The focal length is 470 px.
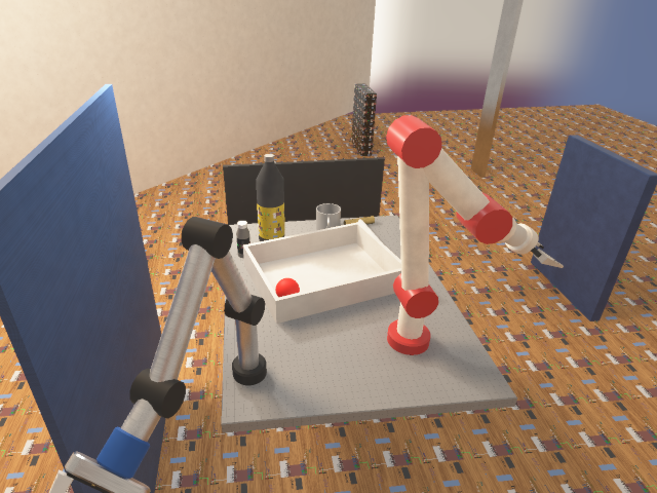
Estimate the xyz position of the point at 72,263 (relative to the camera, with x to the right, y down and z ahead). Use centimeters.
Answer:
(-56.3, 3.7, 98.5)

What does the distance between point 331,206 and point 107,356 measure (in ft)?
2.897

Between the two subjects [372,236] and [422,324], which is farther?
[372,236]

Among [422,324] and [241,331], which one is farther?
[422,324]

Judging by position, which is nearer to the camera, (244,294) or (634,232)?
(244,294)

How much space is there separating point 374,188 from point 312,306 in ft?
2.891

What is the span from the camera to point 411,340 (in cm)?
113.9

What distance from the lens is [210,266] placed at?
76.6cm

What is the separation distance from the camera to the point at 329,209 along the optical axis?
168.7 cm

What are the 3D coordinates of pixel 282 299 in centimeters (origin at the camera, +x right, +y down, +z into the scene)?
(-11.8, 13.5, 119.1)

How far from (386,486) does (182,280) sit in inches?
51.61

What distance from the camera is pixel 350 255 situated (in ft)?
4.997

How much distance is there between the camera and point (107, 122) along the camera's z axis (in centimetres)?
130.7

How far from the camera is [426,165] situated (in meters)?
0.898

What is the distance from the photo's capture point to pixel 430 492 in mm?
1681

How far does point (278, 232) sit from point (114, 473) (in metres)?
0.949

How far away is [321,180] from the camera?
6.342 ft
